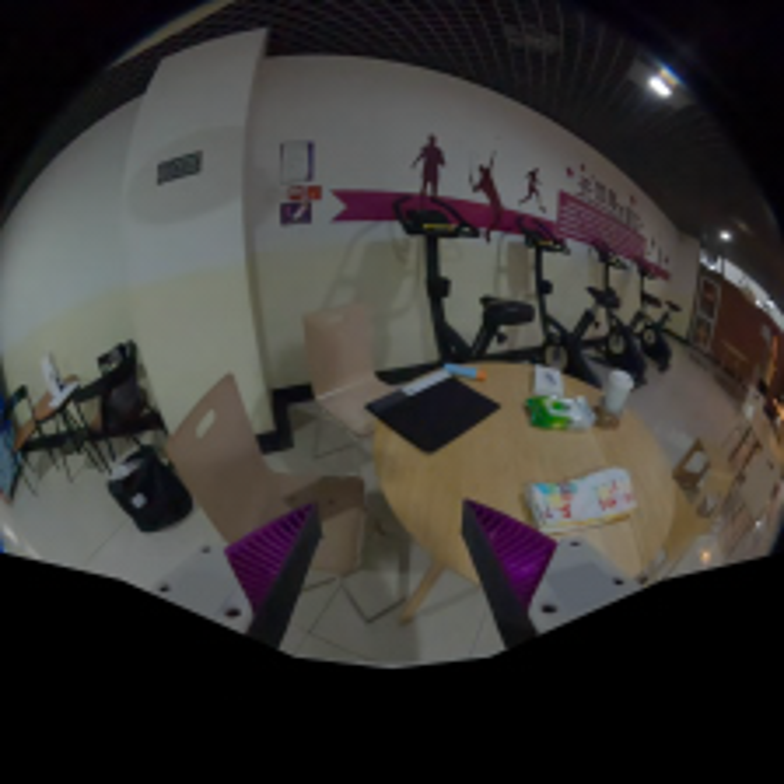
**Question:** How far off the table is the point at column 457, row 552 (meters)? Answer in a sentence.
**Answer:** It's 0.000 meters up.

